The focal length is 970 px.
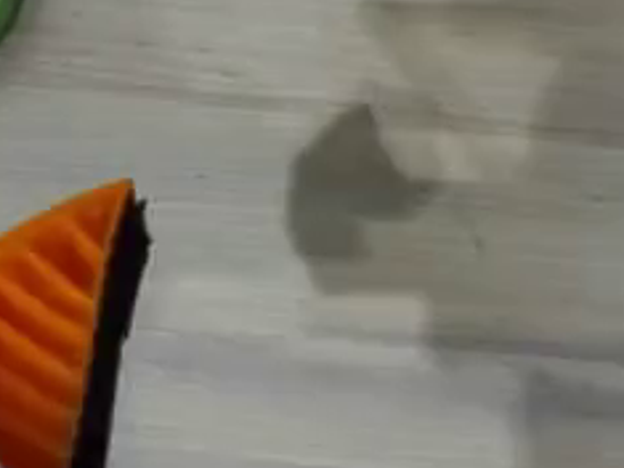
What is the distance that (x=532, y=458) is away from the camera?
1.337 feet

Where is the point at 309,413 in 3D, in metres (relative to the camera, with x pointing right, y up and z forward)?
(0.000, -0.075, 0.416)

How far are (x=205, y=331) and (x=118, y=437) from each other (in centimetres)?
6.1

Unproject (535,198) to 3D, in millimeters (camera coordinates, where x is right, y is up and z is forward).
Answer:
(91, 15, 389)

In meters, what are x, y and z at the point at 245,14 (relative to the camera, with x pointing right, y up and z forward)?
(-0.026, 0.088, 0.390)

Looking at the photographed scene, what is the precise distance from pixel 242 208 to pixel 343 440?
10.7cm

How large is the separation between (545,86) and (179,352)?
18.8 centimetres

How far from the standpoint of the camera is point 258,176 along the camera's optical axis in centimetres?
40.1

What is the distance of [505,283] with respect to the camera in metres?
0.396

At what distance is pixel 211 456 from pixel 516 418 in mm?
130

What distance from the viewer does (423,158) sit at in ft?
1.284

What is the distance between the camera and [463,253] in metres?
0.396

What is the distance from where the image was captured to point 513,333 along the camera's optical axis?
1.311ft

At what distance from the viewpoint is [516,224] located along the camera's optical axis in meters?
0.392

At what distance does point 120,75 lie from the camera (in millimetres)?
401

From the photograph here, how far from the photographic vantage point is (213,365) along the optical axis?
41.7 centimetres

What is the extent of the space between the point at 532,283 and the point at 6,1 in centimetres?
23.8

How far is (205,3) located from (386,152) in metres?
0.094
